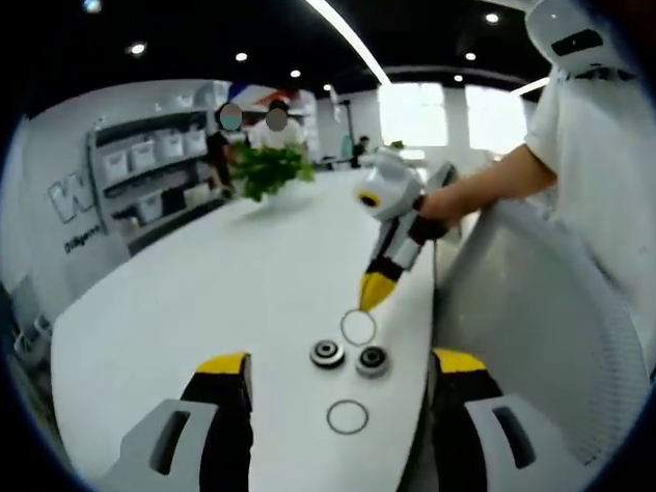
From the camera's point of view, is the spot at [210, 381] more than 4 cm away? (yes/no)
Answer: Yes
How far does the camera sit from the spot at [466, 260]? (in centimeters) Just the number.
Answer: 30.3
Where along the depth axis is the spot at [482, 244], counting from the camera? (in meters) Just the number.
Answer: 0.271
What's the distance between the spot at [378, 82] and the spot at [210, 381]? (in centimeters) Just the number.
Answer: 573.2
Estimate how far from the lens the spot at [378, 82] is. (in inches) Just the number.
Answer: 160.7
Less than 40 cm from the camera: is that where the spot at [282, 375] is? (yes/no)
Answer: Yes
